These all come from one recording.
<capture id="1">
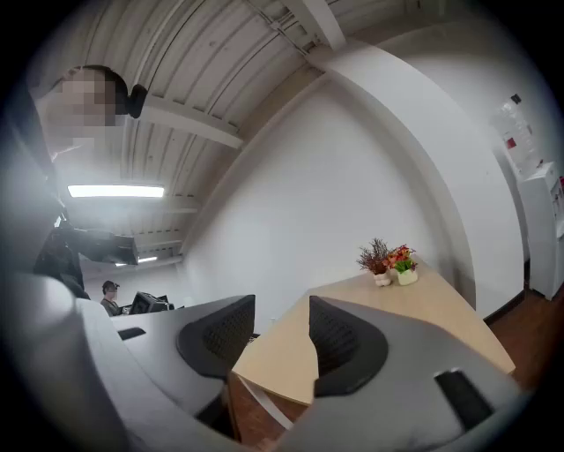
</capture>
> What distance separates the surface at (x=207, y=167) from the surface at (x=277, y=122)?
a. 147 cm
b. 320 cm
a
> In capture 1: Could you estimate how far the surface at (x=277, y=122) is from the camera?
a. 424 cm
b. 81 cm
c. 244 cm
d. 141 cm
d
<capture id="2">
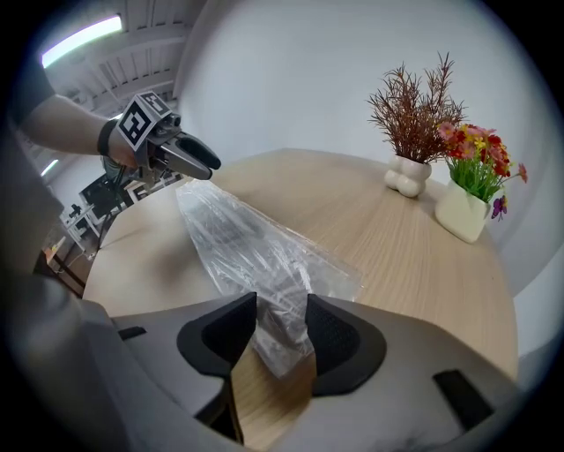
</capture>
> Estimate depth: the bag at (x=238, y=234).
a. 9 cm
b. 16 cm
b
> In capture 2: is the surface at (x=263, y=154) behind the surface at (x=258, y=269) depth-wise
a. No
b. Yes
b
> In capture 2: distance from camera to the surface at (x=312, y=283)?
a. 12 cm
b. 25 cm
a
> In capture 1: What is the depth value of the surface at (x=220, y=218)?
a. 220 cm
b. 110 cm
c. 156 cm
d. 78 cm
a
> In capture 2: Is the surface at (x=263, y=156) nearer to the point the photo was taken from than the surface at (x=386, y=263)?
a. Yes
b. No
b
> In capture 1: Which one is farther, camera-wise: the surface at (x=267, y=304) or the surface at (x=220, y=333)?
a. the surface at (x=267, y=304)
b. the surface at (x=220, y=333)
a
